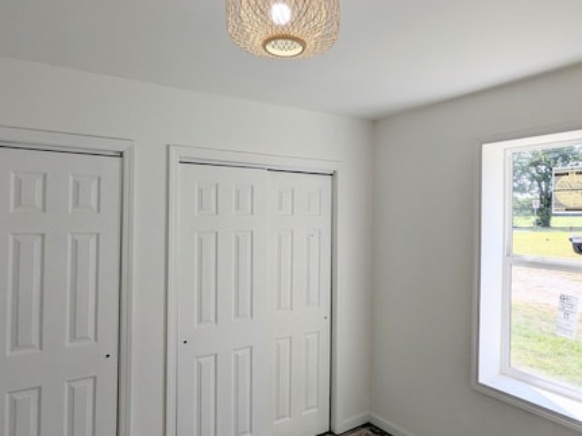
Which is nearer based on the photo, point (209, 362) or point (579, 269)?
point (579, 269)

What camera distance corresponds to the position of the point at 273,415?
9.70 feet

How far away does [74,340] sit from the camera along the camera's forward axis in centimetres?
232

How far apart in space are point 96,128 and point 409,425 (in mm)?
2852

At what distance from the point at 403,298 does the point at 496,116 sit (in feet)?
4.75

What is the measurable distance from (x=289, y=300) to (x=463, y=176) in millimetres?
1504

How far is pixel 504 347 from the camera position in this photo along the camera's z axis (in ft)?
8.46

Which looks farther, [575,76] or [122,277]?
[122,277]

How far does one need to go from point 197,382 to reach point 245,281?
683mm

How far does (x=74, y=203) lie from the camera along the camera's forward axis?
2.32 meters

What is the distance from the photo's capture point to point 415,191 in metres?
2.93

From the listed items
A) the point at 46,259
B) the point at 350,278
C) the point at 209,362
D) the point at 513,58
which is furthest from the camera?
the point at 350,278

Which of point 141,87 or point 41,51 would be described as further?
point 141,87

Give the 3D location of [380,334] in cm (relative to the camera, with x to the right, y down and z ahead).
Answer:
(72, 93, 325)

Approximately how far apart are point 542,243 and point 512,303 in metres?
0.44

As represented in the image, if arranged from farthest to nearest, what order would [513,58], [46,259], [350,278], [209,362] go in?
[350,278]
[209,362]
[46,259]
[513,58]

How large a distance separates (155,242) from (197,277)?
0.35m

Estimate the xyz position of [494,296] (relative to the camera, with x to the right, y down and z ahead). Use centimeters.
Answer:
(131, 50, 254)

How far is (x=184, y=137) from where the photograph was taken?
8.39 ft

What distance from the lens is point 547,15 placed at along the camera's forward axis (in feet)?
4.78

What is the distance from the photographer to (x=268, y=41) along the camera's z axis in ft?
3.59

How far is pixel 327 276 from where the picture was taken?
3206mm

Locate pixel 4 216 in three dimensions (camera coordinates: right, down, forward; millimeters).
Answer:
(-1408, -10, 2157)
